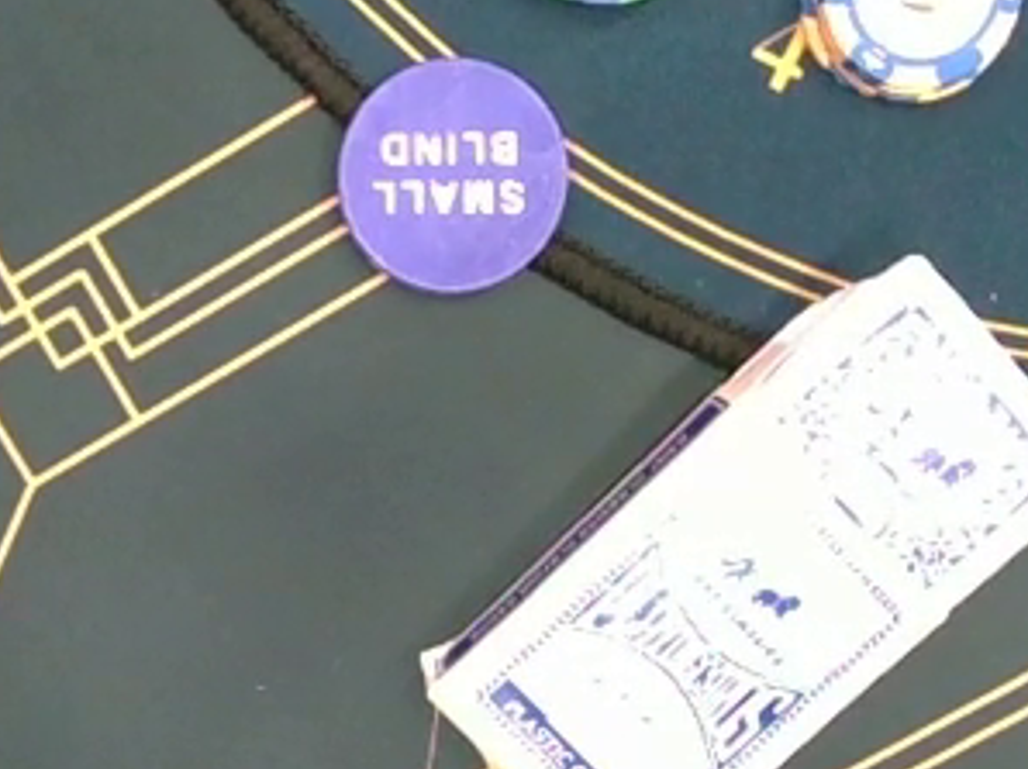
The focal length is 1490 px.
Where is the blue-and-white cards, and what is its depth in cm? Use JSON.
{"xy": [767, 560], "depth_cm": 30.7}
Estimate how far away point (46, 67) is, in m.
0.311
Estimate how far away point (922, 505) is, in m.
0.305
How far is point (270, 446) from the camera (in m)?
0.325
